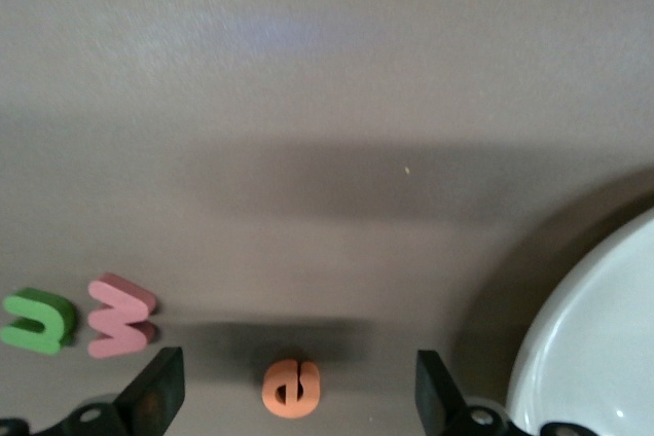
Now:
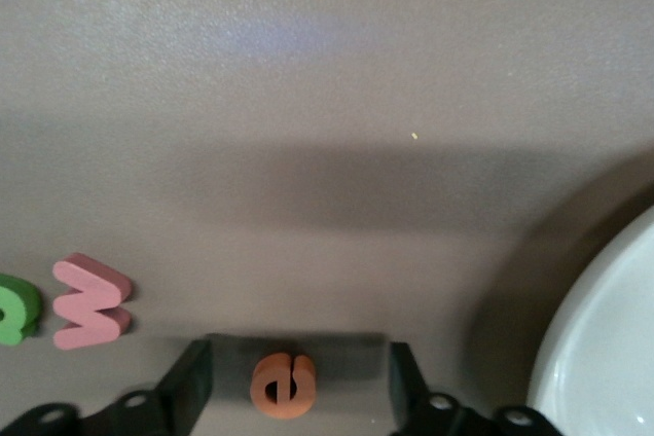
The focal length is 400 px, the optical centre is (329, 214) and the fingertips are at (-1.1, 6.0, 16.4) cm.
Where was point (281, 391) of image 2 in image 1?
[289, 393]
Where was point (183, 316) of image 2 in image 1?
[202, 324]
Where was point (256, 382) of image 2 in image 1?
[267, 385]
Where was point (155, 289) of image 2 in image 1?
[178, 302]
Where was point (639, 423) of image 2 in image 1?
[618, 417]
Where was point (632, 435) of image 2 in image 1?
[613, 429]
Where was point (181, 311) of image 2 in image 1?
[200, 319]
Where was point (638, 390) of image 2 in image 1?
[617, 388]
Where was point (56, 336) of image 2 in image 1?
[90, 346]
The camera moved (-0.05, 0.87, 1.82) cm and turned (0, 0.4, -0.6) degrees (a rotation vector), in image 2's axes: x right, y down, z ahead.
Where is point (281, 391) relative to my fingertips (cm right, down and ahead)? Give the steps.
Same point in image 1: (289, 393)
Lens distortion: small
Corrected for the turn = (289, 393) rotated by (0, -0.4, 0.6) degrees = (284, 393)
Disparity in x = 284 - 281 = 3 px, too small to triangulate
Depth ≈ 15.3 cm
Right of the camera = (x - centre x) · depth / focal length = (281 - 329) · 15.3 / 400 = -1.8 cm
Down from the camera = (y - centre y) · depth / focal length = (391 - 214) · 15.3 / 400 = 6.8 cm
From the fingertips = (right, down, depth) - fingertips = (-1.8, 6.8, 15.3) - (-1.1, 6.0, 16.4) = (-0.7, 0.8, -1.1) cm
Between the fingers? yes
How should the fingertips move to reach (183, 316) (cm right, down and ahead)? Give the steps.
Same point in image 1: (202, 324)
Lens distortion: small
Corrected for the turn = (202, 324) rotated by (0, -0.4, 0.6) degrees = (198, 323)
Disparity in x = 198 - 183 = 15 px
Pixels from centre = 198 - 329 = -131 px
Depth = (focal length · move right - pixels from centre · move ahead) / disparity = (400 · (-0.05) - (-131) · 1.82) / 15 = (-20 - (-238.42)) / 15 = 218.42 / 15 = 14.6 cm
Right of the camera = (x - centre x) · depth / focal length = (183 - 329) · 14.6 / 400 = -5.3 cm
Down from the camera = (y - centre y) · depth / focal length = (316 - 214) · 14.6 / 400 = 3.7 cm
From the fingertips = (right, down, depth) - fingertips = (-5.3, 3.7, 14.6) - (-1.1, 6.0, 16.4) = (-4.2, -2.3, -1.8) cm
Between the fingers? no
